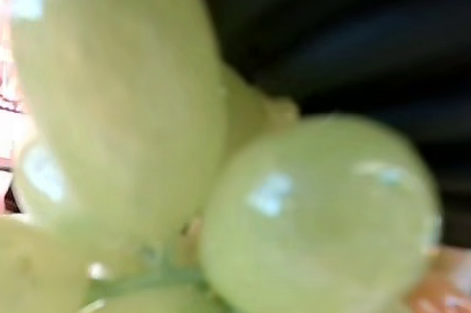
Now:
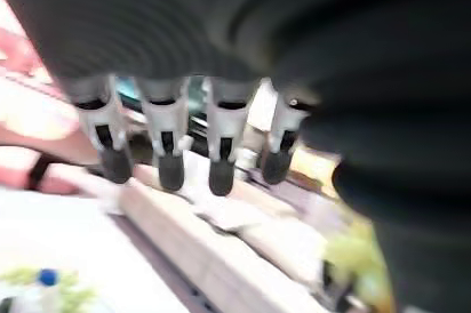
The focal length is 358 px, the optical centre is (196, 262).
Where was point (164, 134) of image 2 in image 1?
moved
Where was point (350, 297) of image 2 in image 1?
moved
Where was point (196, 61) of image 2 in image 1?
moved
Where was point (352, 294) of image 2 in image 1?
moved
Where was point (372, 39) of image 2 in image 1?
on the gripper
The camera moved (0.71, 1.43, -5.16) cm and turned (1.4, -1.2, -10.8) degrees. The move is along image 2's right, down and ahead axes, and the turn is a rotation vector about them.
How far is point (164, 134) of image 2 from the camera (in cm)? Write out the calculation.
Same point in image 1: it moved, so can't triangulate
Depth by eye ≈ 17.1 cm
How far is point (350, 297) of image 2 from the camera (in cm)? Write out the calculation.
Same point in image 1: it moved, so can't triangulate
Depth by eye ≈ 25.4 cm
